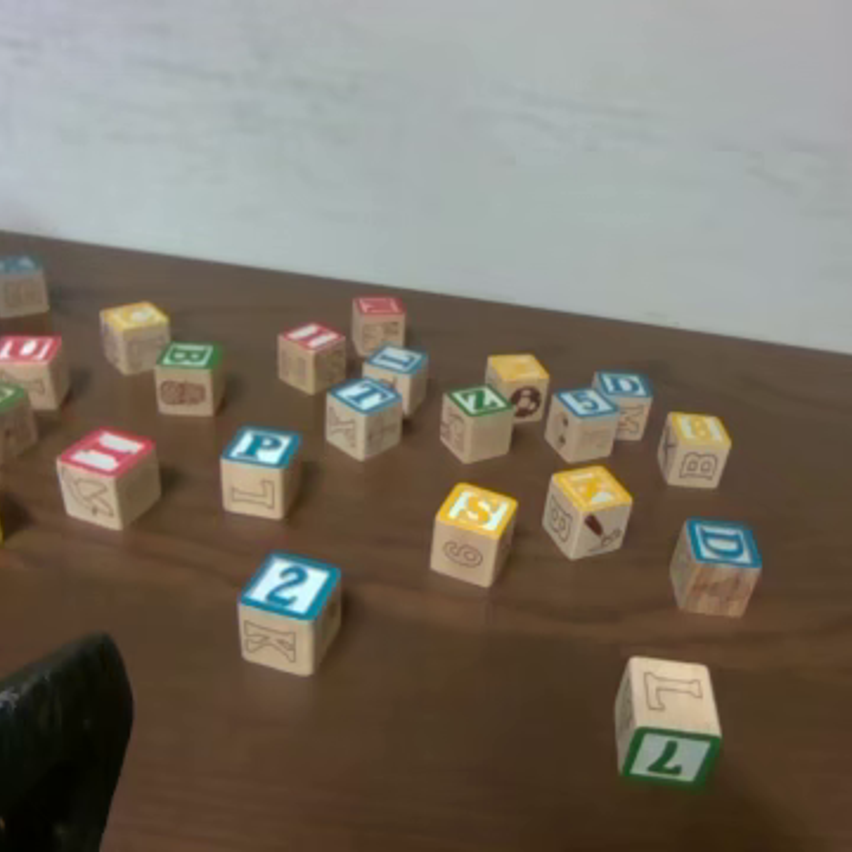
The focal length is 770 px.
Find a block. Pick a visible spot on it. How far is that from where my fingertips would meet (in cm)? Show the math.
Where the fingertips would meet: pixel (507, 704), depth ≈ 9.5 cm
Block: pixel (292, 592), depth ≈ 28.4 cm
Forward = object depth - fingertip depth = 28.4 - 9.5 = 18.9 cm
Right of the fingertips ≈ -8.0 cm
Down from the fingertips ≈ 2.8 cm
Straight-line distance = sqrt(forward^2 + right^2 + down^2) = sqrt(18.9^2 + (-8.0)^2 + 2.8^2) = 20.7 cm
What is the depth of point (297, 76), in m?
0.539
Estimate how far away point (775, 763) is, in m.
0.287
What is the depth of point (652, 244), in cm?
58.8
